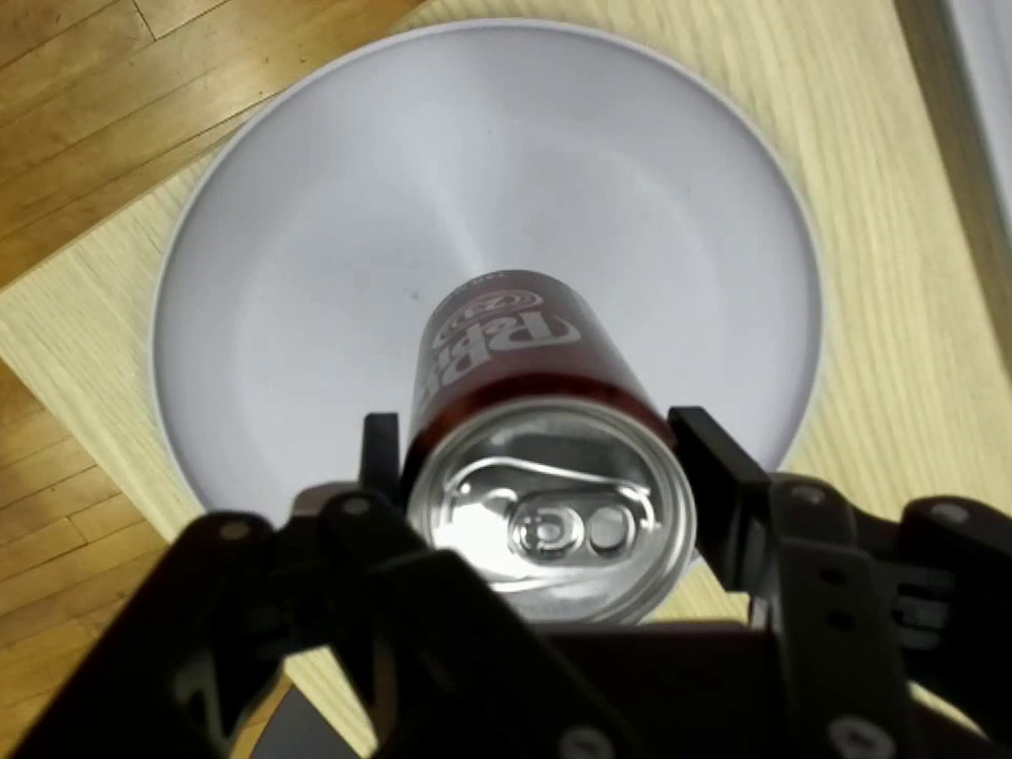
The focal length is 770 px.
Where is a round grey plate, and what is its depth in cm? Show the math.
Location: (501, 143)
Edges: (159, 296), (805, 223)
Apparent size = sqrt((805 - 159)^2 + (296 - 223)^2) = 650 px
Real size: about 24.1 cm
Depth = focal length * real size / apparent size = 770 * 24.1 / 650 = 28.5 cm
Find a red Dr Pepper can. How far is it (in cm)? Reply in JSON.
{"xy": [548, 491], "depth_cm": 13.9}
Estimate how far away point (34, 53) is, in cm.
94.1
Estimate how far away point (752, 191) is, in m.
0.282
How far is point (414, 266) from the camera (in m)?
0.299
